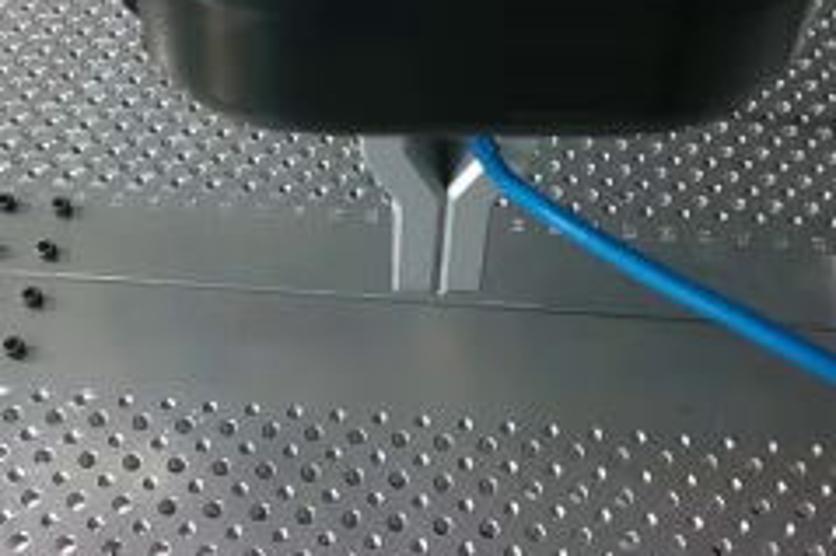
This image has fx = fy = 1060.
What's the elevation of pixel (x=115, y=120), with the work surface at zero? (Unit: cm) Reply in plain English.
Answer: It's 0.0 cm up.
